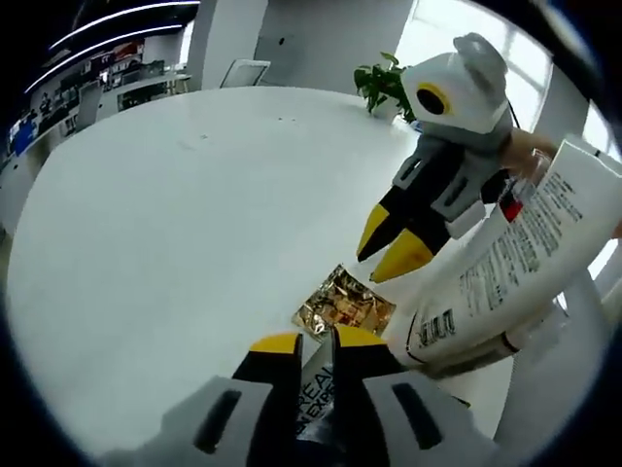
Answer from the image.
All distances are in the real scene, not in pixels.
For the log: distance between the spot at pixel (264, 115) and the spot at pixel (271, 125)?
around 8cm
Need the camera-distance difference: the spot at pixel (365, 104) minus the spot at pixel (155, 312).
around 99cm
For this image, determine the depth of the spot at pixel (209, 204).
around 19cm
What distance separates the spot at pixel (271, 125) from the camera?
around 40cm
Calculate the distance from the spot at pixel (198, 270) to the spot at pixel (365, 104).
around 134cm
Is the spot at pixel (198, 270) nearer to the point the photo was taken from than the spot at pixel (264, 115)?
yep
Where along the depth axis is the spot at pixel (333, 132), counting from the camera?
around 45cm
